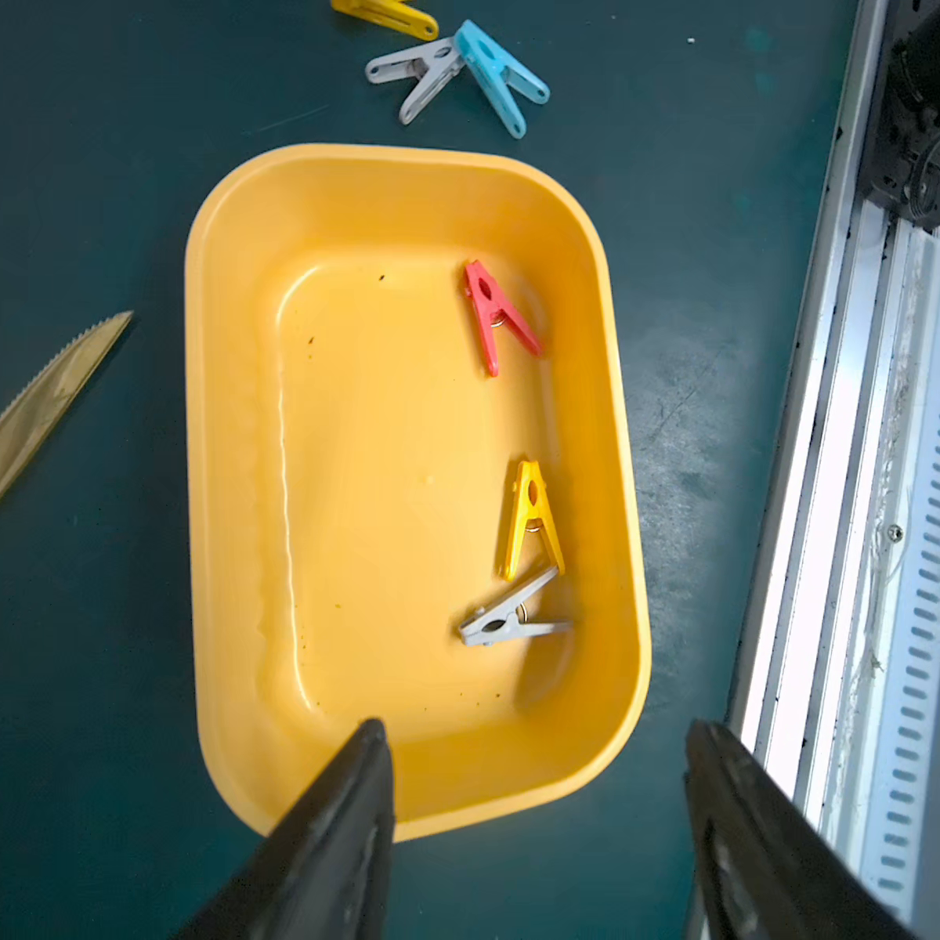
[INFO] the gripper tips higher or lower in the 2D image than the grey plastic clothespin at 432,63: lower
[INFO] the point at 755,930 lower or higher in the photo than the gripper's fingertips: lower
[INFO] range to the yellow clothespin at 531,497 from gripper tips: 0.179 m
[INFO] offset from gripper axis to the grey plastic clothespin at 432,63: 0.061 m to the left, then 0.138 m up
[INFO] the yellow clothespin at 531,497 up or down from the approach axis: down
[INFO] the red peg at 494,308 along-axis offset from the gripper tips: 0.211 m
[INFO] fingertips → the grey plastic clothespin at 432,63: 0.314 m
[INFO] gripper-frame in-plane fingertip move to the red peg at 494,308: 0.027 m to the left, then 0.031 m up
